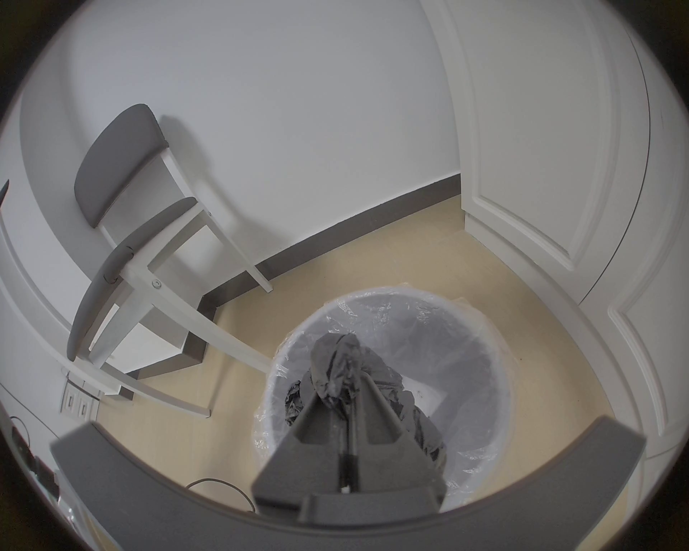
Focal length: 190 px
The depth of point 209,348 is 24 in.
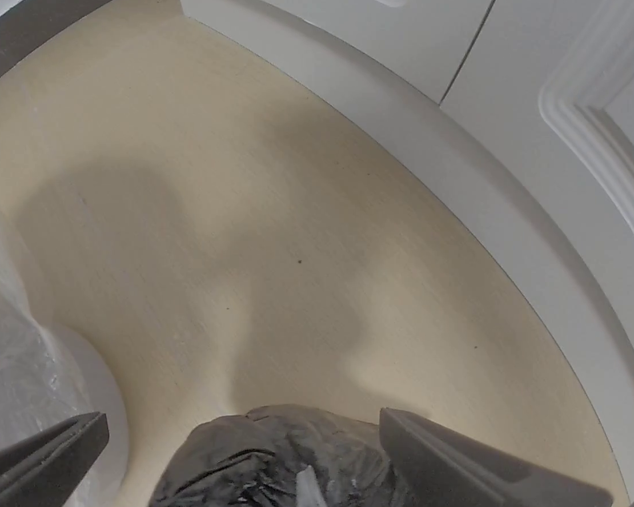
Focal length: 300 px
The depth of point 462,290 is 10 in.
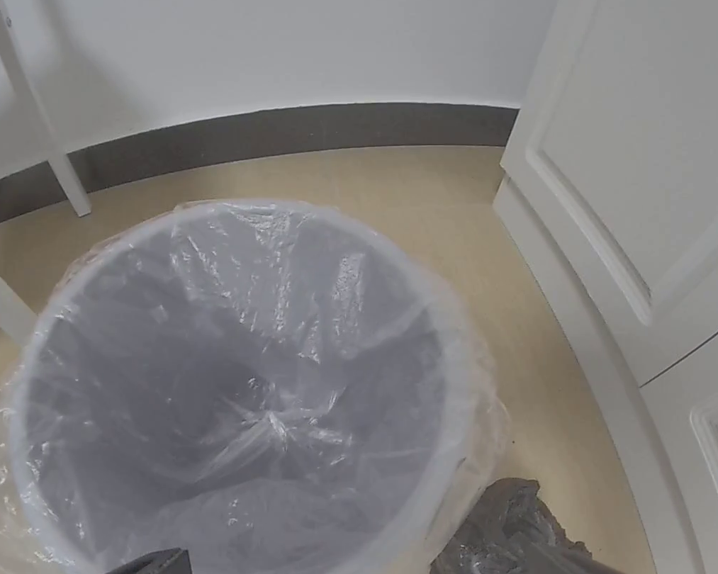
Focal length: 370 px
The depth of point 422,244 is 23 in.
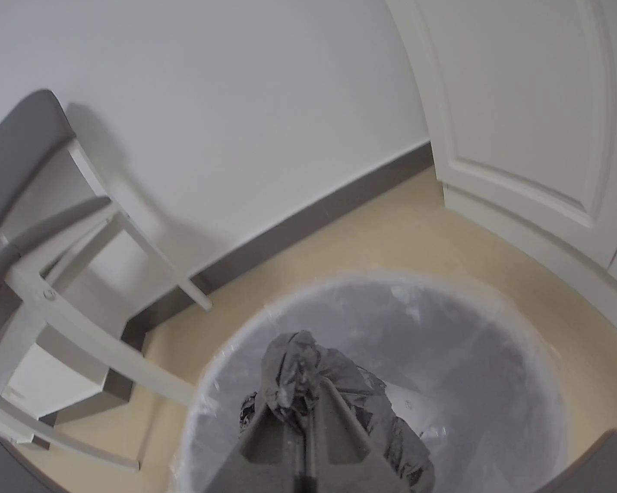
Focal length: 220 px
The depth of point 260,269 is 27 in.
